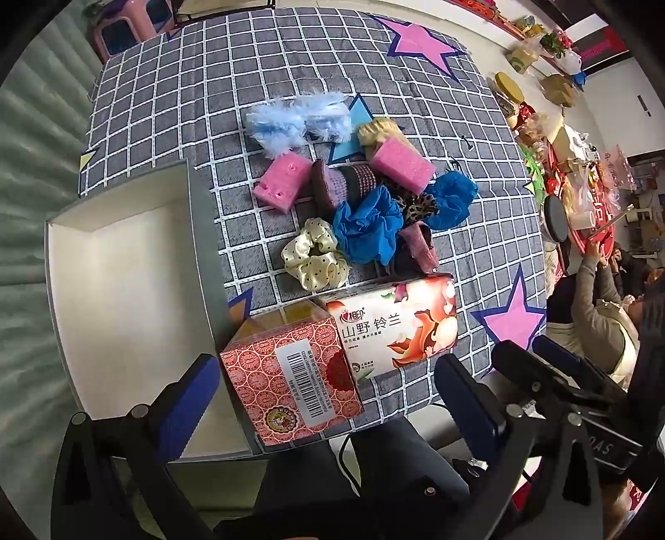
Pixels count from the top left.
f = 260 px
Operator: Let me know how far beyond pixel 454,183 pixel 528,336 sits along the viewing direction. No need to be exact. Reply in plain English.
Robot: Approximately 10 centimeters.
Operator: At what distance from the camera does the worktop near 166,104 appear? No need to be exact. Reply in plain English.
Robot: The depth is 25 centimeters.
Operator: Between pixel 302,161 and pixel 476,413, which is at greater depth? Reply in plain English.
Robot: Pixel 302,161 lies farther out.
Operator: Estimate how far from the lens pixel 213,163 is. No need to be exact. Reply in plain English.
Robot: It's 27 centimeters away.
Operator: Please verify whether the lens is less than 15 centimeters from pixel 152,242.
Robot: no
